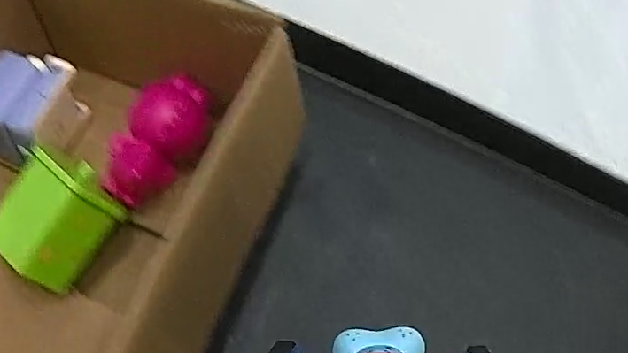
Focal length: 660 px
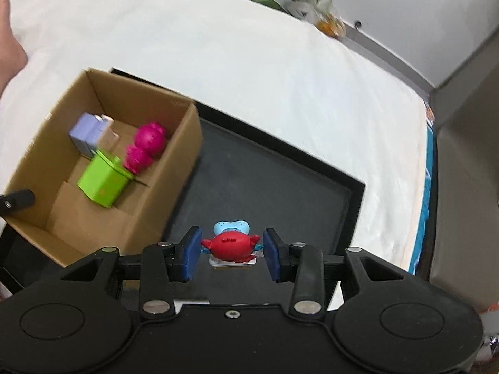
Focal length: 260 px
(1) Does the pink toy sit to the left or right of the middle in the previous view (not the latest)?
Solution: Left.
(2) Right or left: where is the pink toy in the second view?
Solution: Left.
